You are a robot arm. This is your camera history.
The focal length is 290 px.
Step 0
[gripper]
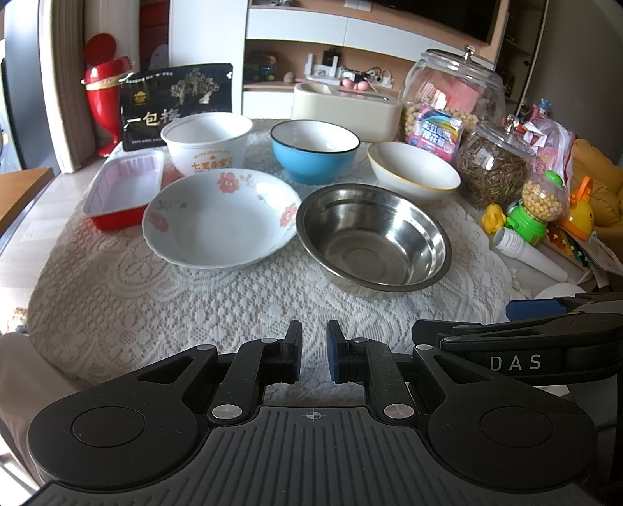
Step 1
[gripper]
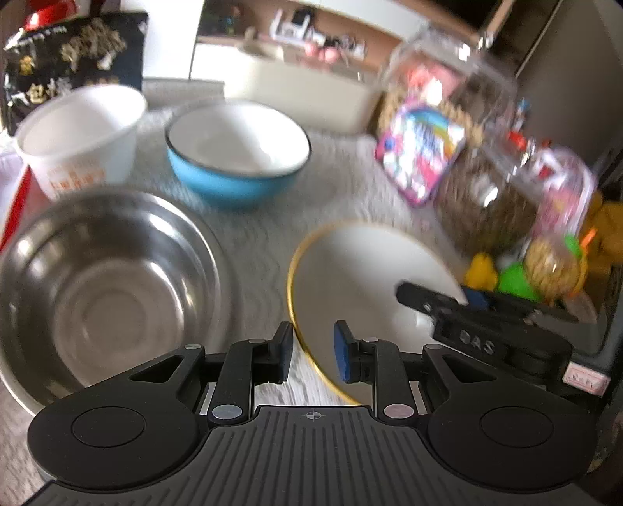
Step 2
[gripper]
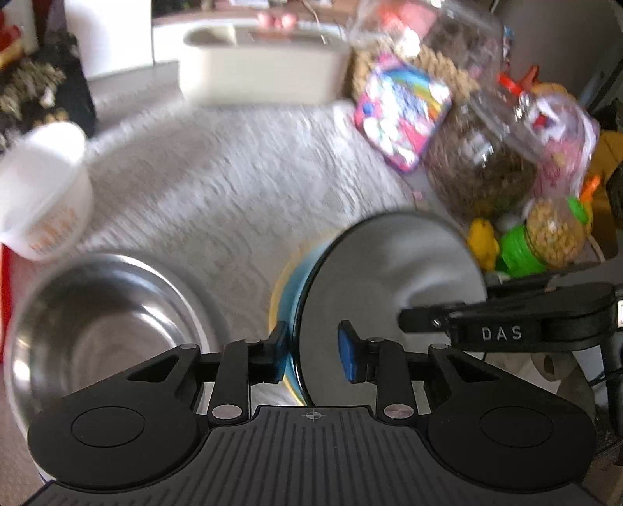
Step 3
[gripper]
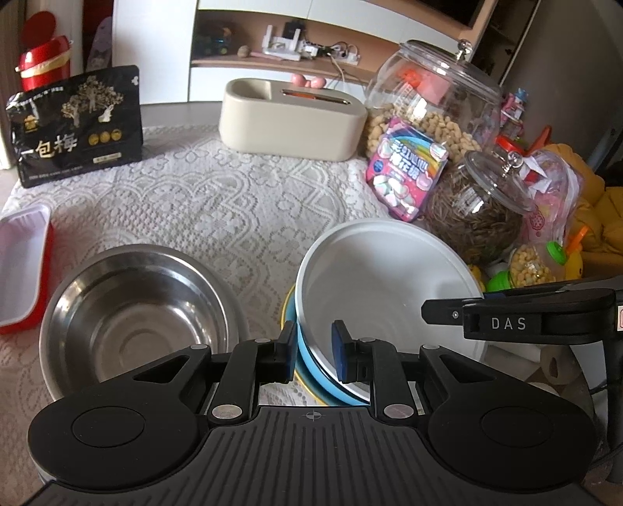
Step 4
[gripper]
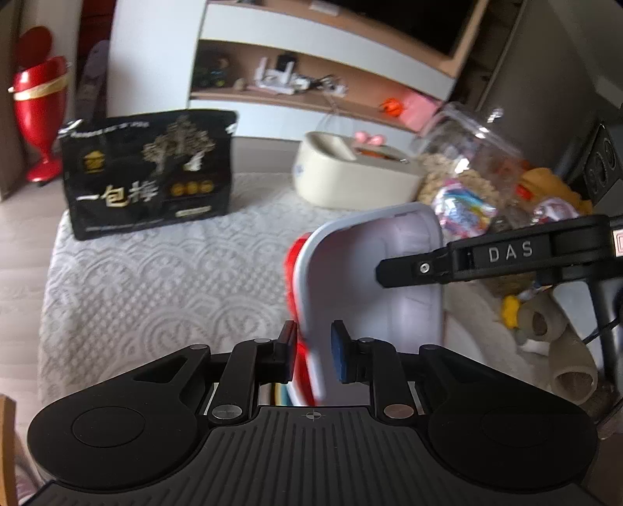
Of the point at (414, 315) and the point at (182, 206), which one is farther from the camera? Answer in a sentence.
Comparing the point at (182, 206) with the point at (414, 315), the object at greater depth is the point at (182, 206).
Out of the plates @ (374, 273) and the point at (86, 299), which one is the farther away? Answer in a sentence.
Of the pair the plates @ (374, 273) and the point at (86, 299), the one farther out is the point at (86, 299).
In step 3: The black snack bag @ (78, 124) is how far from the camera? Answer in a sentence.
From where the picture was taken, the black snack bag @ (78, 124) is about 11.4 in away.
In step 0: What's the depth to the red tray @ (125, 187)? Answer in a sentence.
The camera is separated from the red tray @ (125, 187) by 16.2 in.
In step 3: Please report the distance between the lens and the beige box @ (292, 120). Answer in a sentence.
The camera's distance to the beige box @ (292, 120) comes out to 16.5 in.
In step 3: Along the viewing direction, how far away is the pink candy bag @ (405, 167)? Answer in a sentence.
The image puts the pink candy bag @ (405, 167) at a depth of 17.0 in.
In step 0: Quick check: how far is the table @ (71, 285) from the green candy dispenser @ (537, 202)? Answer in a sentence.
The Euclidean distance from the table @ (71, 285) to the green candy dispenser @ (537, 202) measures 26.1 in.
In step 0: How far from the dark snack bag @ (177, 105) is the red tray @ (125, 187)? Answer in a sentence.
distance from the red tray @ (125, 187) to the dark snack bag @ (177, 105) is roughly 8.0 in
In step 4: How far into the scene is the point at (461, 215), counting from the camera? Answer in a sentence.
Relative to the camera, the point at (461, 215) sits at a depth of 19.9 in.
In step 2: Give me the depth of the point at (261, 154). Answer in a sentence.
The camera sees the point at (261, 154) at a depth of 13.1 in.
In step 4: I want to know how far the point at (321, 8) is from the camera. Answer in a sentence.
The point at (321, 8) has a depth from the camera of 48.3 in.
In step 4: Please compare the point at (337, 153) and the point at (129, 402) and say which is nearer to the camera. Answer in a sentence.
Measured from the camera, the closer of the point at (337, 153) and the point at (129, 402) is the point at (129, 402).
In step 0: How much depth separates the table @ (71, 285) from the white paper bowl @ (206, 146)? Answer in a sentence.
Seen from the camera, the white paper bowl @ (206, 146) lies further off than the table @ (71, 285) by about 4.0 in.
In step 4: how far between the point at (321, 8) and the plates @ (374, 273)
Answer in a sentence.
As the crow flies, the point at (321, 8) to the plates @ (374, 273) is 69.9 in.
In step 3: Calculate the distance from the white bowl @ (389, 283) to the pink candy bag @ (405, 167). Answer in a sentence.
From the white bowl @ (389, 283) to the pink candy bag @ (405, 167) it is 10.9 in.
